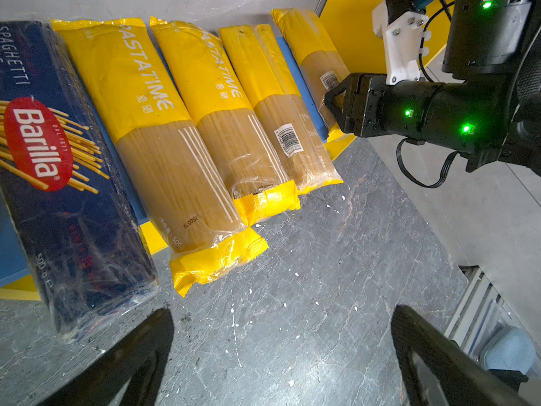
The direct distance between the dark-blue Barilla box at pixel <47, 158> and the spot at pixel <469, 226> works out to 75.0 cm.
The dark-blue Barilla box at pixel <47, 158> lies at roughly 17.7 cm from the camera.
The picture puts the spot at pixel <139, 101> at a depth of 22.9 cm.
In this photo, of the spot at pixel <395, 247> and the spot at pixel <56, 385>, the more distant one is the spot at pixel <395, 247>.
The distance between the lens and the spot at pixel <234, 254> is 20.2 cm.
The distance between the lens and the spot at pixel <94, 154> is 19.7 cm.
The z-distance from the camera to the spot at pixel <469, 226> is 53.3 cm.
In this image, the depth of the spot at pixel <282, 381> is roughly 34.0 cm.
